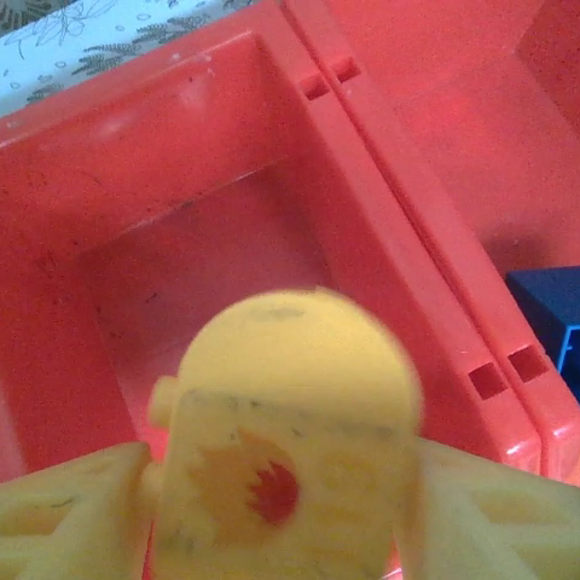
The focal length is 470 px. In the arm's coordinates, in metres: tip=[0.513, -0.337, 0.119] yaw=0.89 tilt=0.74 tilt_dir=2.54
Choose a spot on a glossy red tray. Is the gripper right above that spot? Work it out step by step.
Glossy red tray: at (415, 259)
Spot straight below the gripper: (270, 462)
Gap right in the picture ≈ 0.036 m
Gap up in the picture ≈ 0.046 m
Picture right, in the arm's axes = (cos(yaw), sin(yaw)) = (cos(0.89), sin(0.89)) = (0.629, 0.777)
Picture up, in the arm's axes = (-sin(yaw), cos(yaw)) = (-0.777, 0.629)
Move = gap right × picture right + gap up × picture up = 0.036 × (0.629, 0.777) + 0.046 × (-0.777, 0.629) = (-0.013, 0.057) m
New position = tip + move = (0.513, -0.337) + (-0.013, 0.057) = (0.500, -0.280) m
Length of the move = √((-0.013)² + 0.057²) = 0.058 m
Lined up (within 0.02 m)? 0.058 ≥ 0.02, so no
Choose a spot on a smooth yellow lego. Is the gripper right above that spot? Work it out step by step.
Smooth yellow lego: at (288, 398)
Spot straight below the gripper: (270, 462)
Gap right in the picture ≈ 0.005 m
Gap up in the picture ≈ 0.012 m
Picture right, in the arm's axes = (cos(yaw), sin(yaw)) = (cos(0.89), sin(0.89)) = (0.629, 0.777)
Picture up, in the arm's axes = (-sin(yaw), cos(yaw)) = (-0.777, 0.629)
Move = gap right × picture right + gap up × picture up = 0.005 × (0.629, 0.777) + 0.012 × (-0.777, 0.629) = (-0.006, 0.011) m
New position = tip + move = (0.513, -0.337) + (-0.006, 0.011) = (0.507, -0.326) m
Length of the move = √((-0.006)² + 0.011²) = 0.013 m
Lined up (within 0.02 m)? 0.013 < 0.02, so yes
